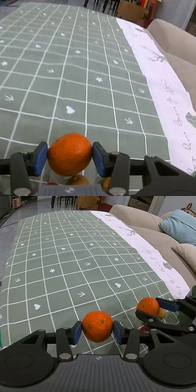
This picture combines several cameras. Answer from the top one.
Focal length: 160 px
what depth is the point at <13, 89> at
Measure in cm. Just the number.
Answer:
24.3
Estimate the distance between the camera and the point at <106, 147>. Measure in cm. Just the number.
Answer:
22.0
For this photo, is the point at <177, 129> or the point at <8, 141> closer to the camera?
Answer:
point at <8, 141>
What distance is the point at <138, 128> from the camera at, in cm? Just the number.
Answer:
26.7
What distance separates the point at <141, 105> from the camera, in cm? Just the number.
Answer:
31.5
